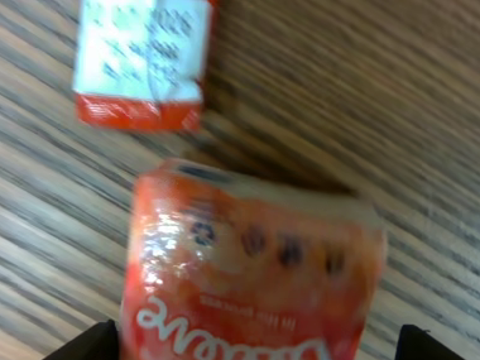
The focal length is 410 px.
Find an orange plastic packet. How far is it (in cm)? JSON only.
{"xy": [255, 253], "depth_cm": 7.9}
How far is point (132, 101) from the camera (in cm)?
9.5
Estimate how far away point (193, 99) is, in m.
0.094
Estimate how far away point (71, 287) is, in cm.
11.7
